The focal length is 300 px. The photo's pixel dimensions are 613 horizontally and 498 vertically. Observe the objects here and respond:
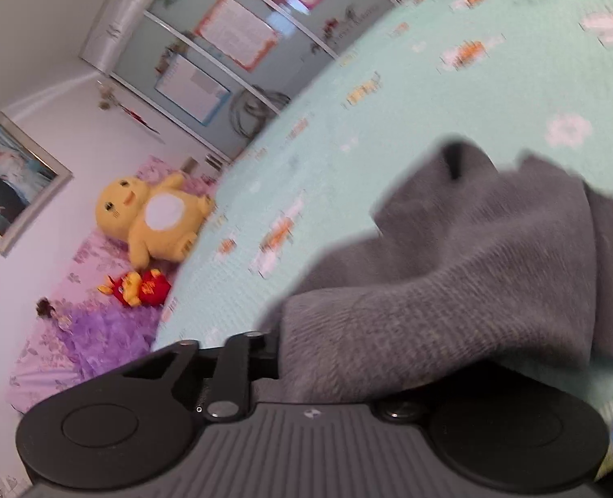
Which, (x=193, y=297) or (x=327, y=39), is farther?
(x=327, y=39)

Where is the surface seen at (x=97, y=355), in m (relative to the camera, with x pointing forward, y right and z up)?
(0.926, -0.822, -0.415)

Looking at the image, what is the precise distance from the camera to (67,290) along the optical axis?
107.8cm

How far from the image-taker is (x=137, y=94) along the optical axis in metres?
2.194

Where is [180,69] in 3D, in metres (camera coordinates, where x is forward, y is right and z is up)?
(2.074, -1.073, 1.511)

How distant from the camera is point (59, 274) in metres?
1.180

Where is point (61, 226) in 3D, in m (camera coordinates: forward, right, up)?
(1.302, -1.392, 0.131)

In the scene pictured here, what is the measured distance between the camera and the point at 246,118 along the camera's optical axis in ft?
7.877

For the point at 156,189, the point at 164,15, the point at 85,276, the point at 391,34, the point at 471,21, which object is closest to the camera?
the point at 471,21

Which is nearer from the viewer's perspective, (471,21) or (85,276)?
(471,21)

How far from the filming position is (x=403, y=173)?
0.382 metres

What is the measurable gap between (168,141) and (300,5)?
1532 millimetres

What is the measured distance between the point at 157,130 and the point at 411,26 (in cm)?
220.1

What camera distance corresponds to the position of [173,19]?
5.795ft

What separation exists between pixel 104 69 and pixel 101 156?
3.704ft

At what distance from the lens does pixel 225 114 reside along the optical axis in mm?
2373

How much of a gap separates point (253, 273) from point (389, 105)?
0.435 m

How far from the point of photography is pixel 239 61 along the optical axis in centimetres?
206.3

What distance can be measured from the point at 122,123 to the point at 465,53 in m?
2.449

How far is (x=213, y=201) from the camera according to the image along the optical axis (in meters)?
1.508

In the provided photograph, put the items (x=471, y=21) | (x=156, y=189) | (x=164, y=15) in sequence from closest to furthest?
(x=471, y=21) < (x=156, y=189) < (x=164, y=15)

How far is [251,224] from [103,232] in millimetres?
1019
